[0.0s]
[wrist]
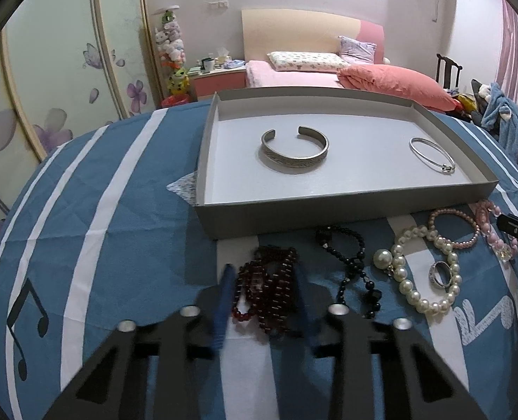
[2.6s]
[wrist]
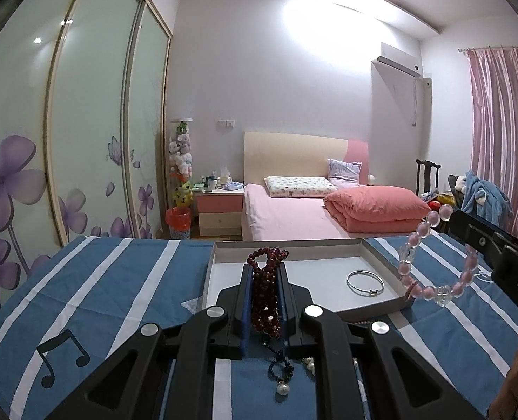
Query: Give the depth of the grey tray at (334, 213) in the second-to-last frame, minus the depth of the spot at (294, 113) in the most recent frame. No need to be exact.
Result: -82 inches
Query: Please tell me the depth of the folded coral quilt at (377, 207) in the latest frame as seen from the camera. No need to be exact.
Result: around 49 inches
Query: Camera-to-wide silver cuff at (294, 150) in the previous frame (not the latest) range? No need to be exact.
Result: around 8 inches
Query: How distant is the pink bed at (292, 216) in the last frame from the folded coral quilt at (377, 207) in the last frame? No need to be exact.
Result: around 23 inches
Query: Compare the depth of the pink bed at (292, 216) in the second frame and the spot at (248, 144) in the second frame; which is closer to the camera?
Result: the pink bed at (292, 216) in the second frame
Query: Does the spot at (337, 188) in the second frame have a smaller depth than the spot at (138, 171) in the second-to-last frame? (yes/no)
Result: no
